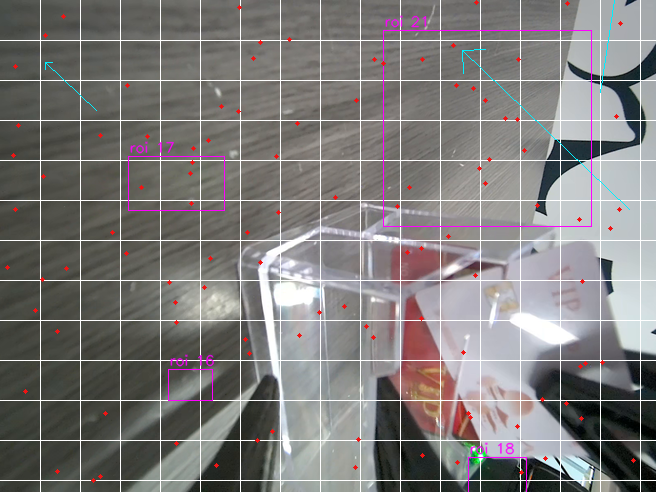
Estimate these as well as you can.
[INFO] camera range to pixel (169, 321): 7.0 centimetres
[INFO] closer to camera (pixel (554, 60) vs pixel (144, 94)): pixel (144, 94)
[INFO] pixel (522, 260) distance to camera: 8.0 centimetres
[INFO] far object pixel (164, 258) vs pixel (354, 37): pixel (354, 37)
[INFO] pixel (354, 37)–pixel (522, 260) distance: 8.2 centimetres
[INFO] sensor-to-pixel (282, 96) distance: 7.6 centimetres
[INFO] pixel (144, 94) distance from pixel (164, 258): 3.4 centimetres
